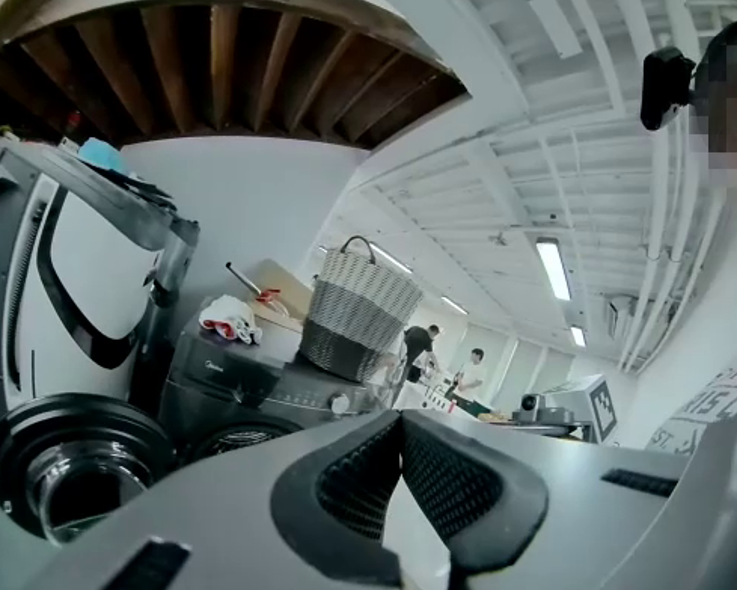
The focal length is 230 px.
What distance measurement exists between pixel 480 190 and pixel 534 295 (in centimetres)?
240.2

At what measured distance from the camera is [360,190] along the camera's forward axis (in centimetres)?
263.0

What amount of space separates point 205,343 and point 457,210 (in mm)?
2633

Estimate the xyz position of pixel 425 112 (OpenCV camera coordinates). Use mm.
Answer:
(381, -1325, 1355)

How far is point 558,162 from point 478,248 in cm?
187.3

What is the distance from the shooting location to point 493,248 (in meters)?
2.760

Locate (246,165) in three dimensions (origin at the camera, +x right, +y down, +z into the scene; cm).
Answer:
(-94.1, -97.5, 151.5)

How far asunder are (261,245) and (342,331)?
1.394 m

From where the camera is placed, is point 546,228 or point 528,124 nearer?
point 528,124

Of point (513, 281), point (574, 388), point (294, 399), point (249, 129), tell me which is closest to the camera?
point (574, 388)

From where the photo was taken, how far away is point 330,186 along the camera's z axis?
1970mm

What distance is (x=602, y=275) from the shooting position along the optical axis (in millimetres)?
1801

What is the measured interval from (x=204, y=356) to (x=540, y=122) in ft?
5.447

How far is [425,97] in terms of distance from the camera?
4.023ft

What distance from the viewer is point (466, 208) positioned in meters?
2.304

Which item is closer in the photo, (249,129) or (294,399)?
(294,399)

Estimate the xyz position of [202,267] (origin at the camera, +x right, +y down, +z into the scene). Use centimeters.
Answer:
(-125.7, -20.6, 154.8)

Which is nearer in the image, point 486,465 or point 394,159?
point 486,465

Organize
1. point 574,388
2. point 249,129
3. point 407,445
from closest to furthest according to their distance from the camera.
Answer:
point 407,445 → point 574,388 → point 249,129

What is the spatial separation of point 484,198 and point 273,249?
6.650 feet

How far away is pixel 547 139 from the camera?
105.1 cm

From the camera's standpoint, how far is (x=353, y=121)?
1589mm

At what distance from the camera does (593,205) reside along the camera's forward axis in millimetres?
1233
